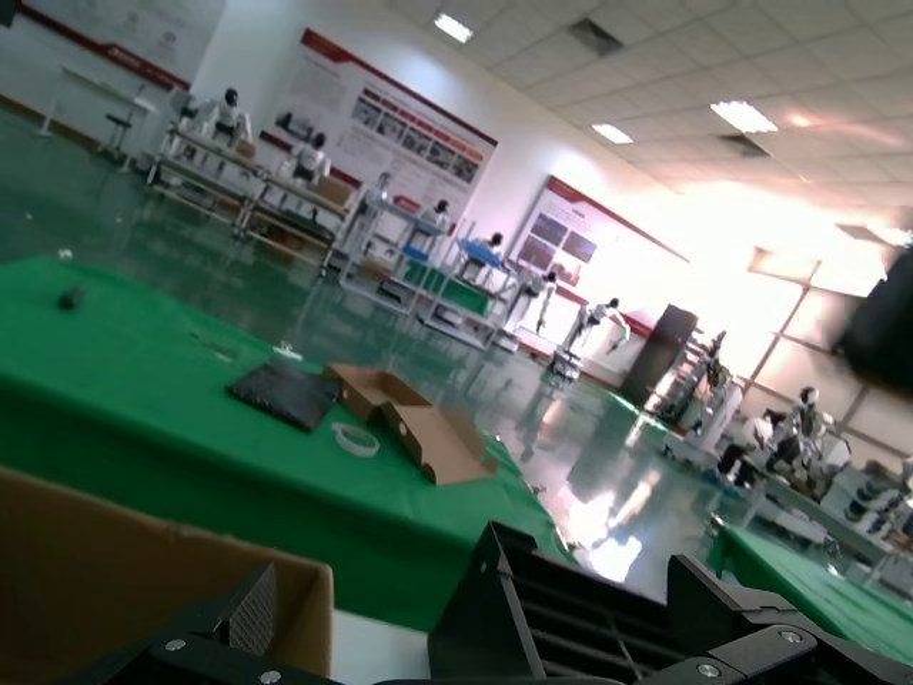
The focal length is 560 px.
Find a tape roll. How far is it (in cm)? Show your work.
Pixel: (357, 441)
Opposite edges: (331, 428), (377, 451)
Size in pixels = sqrt((377 - 331)**2 + (451 - 428)**2) = 51 px
Real size ~ 10.0 cm
Distance from the camera = focal length * real size / size in pixels = 560 * 10.0 / 51 = 109.8 cm
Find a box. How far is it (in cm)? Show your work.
Pixel: (442, 441)
Opposite edges: (355, 367), (482, 477)
Size in pixels = sqrt((482 - 355)**2 + (477 - 367)**2) = 168 px
Real size ~ 40.8 cm
Distance from the camera = focal length * real size / size in pixels = 560 * 40.8 / 168 = 136.0 cm
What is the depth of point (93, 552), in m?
0.37
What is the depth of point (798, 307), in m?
7.47
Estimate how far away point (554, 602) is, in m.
0.59
